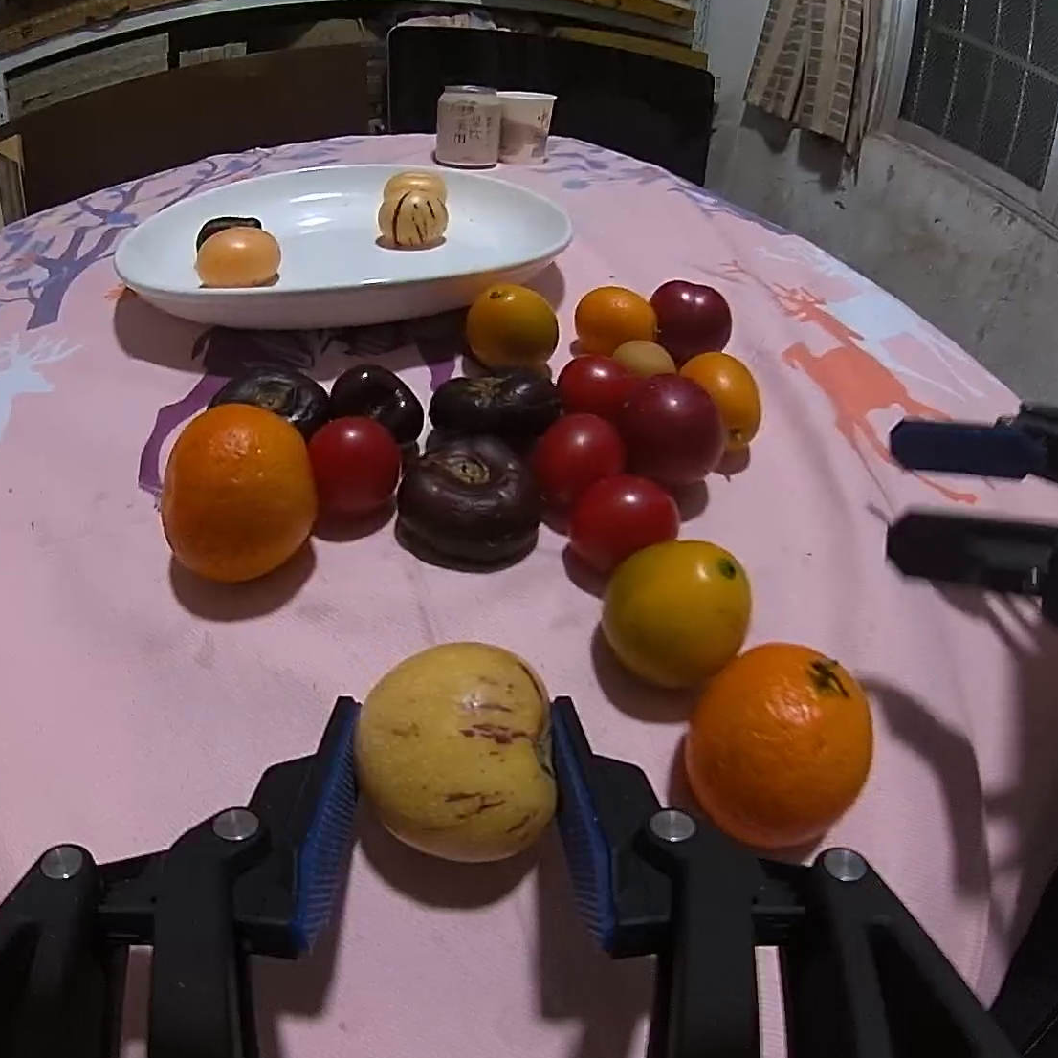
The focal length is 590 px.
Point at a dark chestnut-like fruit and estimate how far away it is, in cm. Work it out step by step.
Position in the image: (468, 503)
Opposite edges: (397, 501), (540, 501)
Span in pixels = 540 - 397 = 143 px
Real span ≈ 4.0 cm
Depth = focal length × real span / span in pixels = 590 × 4.0 / 143 = 16.5 cm
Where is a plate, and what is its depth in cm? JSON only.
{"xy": [341, 209], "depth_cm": 35.9}
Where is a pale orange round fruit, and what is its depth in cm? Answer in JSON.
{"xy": [611, 317], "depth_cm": 22.9}
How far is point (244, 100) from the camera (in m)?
0.959
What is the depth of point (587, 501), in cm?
15.8
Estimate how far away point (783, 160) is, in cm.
118.9
